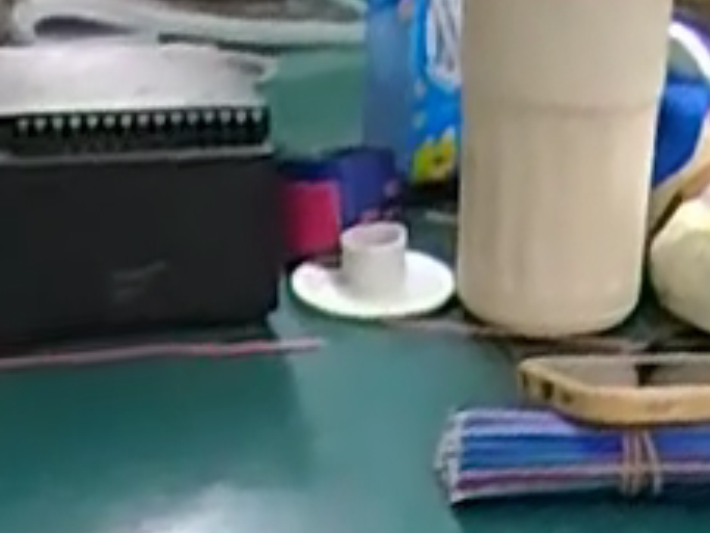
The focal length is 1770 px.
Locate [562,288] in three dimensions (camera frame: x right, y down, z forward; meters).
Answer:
(0.079, 0.008, 0.674)

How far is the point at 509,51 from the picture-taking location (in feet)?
2.108

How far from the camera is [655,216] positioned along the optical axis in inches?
27.78

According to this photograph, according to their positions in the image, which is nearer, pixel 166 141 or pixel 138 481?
pixel 138 481

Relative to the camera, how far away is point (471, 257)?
0.679m

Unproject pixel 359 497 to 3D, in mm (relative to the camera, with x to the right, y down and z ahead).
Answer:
(1, 72, 554)

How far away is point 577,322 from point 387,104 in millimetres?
206

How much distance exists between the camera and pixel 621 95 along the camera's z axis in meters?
0.665

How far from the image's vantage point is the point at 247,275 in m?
0.690

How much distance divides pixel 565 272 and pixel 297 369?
109mm

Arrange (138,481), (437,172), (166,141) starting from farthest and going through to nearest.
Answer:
1. (437,172)
2. (166,141)
3. (138,481)

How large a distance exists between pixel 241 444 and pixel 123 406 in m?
0.057

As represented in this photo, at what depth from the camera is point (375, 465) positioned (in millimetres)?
578

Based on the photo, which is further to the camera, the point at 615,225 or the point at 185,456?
the point at 615,225

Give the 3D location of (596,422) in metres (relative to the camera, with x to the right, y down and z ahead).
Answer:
(0.076, 0.049, 0.557)

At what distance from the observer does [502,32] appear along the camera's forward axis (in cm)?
64.9

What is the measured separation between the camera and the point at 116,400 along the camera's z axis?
0.619 m

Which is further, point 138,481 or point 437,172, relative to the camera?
point 437,172

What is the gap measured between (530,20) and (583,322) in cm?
11.9

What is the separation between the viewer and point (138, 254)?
27.63 inches

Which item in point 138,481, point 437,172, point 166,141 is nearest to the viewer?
point 138,481

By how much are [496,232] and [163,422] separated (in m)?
0.146

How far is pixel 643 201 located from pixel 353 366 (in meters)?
0.129
